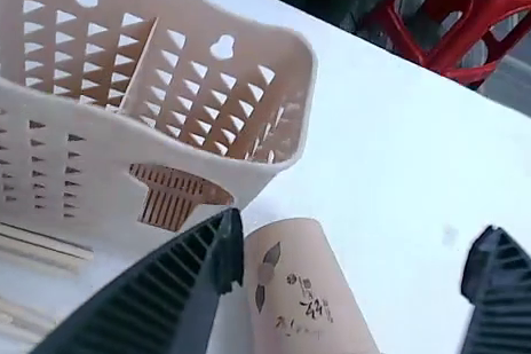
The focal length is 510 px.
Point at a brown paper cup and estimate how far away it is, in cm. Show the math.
Location: (311, 338)
Edge pixels: (251, 316), (351, 291)
Apparent size = √((351 − 251)² + (316 − 291)²) = 103 px
True size ≈ 5.8 cm
Depth = focal length × true size ÷ apparent size = 510 × 5.8 ÷ 103 = 28.7 cm
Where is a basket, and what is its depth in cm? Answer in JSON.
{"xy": [109, 95], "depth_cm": 32.8}
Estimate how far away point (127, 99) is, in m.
0.317
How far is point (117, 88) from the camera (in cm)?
32.4
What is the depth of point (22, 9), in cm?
27.2
